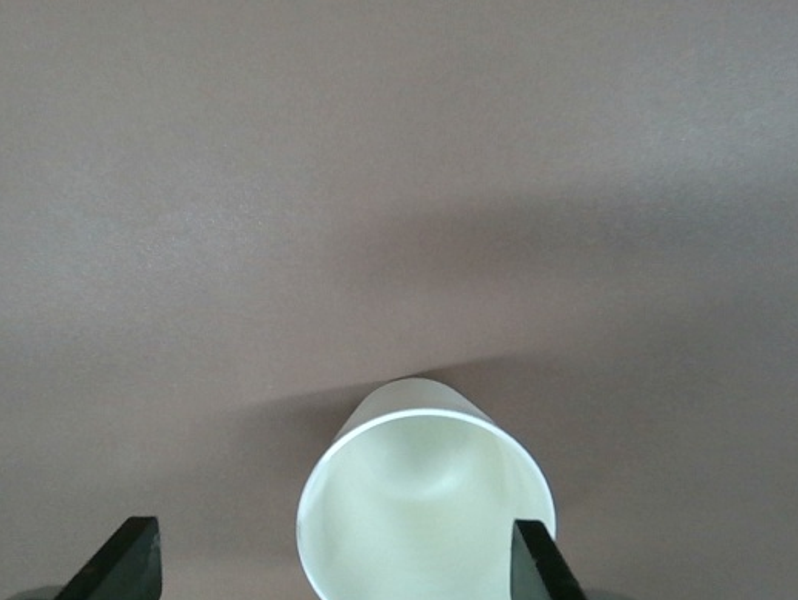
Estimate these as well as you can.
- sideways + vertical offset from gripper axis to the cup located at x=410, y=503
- 2.6cm to the right, 2.2cm down
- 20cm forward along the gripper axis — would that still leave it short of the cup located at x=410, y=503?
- No
